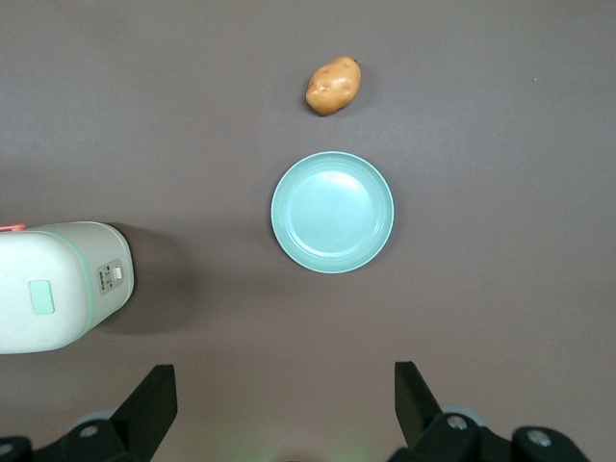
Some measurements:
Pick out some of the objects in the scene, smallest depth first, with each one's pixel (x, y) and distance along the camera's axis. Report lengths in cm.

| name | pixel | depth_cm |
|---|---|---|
| white toaster | [59, 281] | 46.7 |
| brown potato | [335, 84] | 54.5 |
| turquoise plate | [332, 212] | 61.6 |

